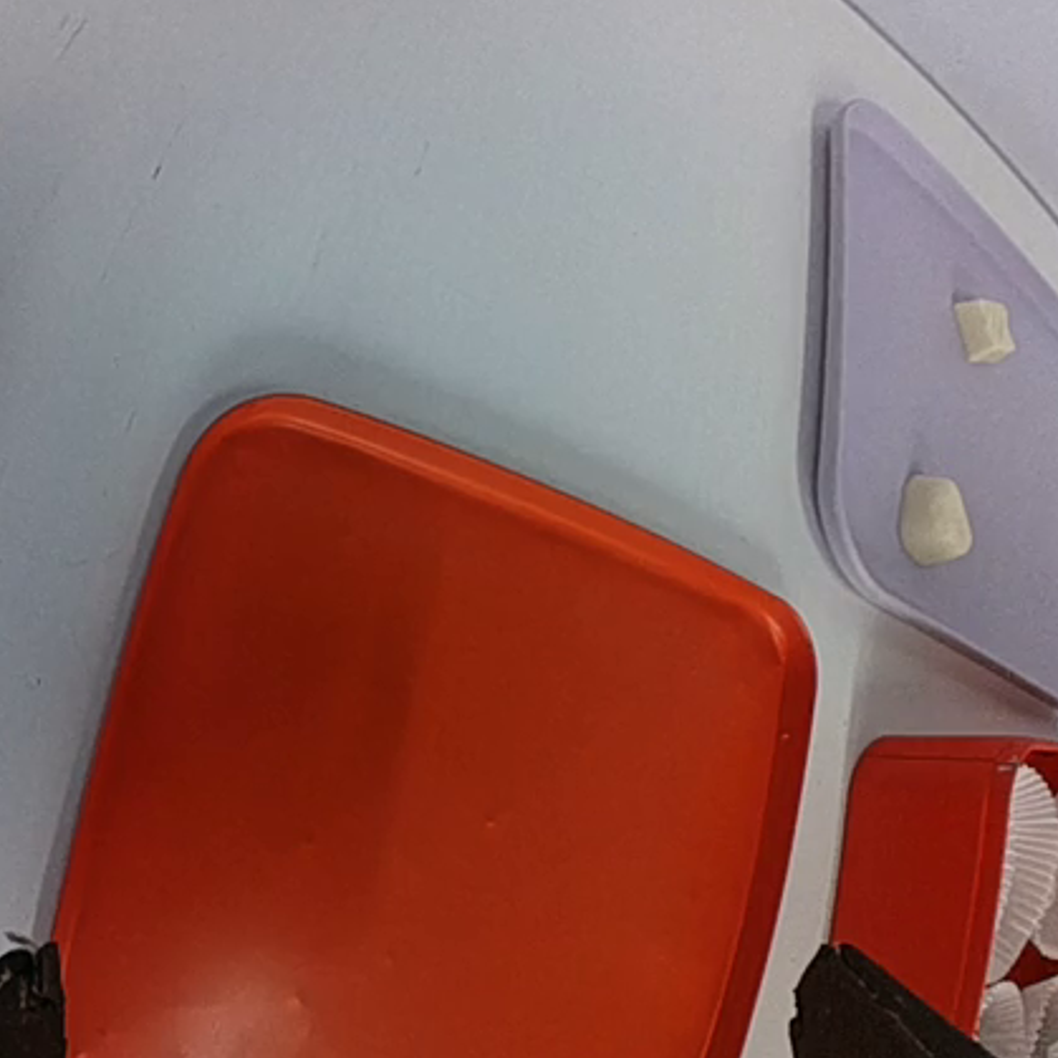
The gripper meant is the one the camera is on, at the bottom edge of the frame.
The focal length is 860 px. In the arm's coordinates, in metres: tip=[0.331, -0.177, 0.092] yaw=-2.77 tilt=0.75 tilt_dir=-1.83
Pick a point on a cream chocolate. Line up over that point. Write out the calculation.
Cream chocolate: pixel (935, 518)
Spot straight below the gripper: (233, 880)
Gap right in the image ~ 0.236 m
Gap up in the image ~ 0.096 m
Image right, in the arm's axes = (cos(yaw), sin(yaw)) = (cos(-2.77), sin(-2.77)) = (-0.932, -0.363)
Image up, in the arm's axes = (-sin(yaw), cos(yaw)) = (0.363, -0.932)
Move = gap right * image right + gap up * image up = 0.236 * (-0.932, -0.363) + 0.096 * (0.363, -0.932) = (-0.185, -0.175) m
Goal = tip + move = (0.331, -0.177) + (-0.185, -0.175) = (0.146, -0.352) m
Length of the move = sqrt((-0.185)**2 + (-0.175)**2) = 0.255 m
Lined up before the move (within 0.02 m)? 0.255 >= 0.02, so no
